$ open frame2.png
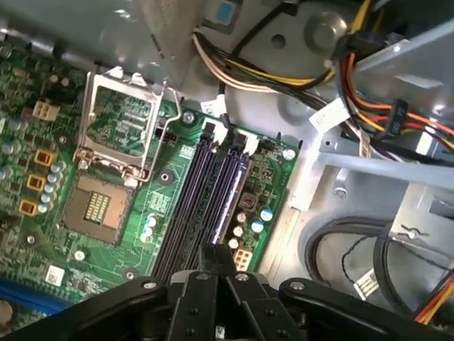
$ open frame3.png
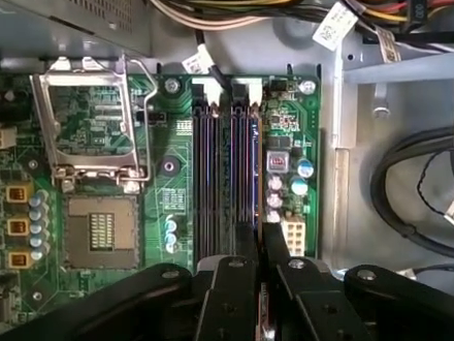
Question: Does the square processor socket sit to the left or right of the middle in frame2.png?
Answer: left

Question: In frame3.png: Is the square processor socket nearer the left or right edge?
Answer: left

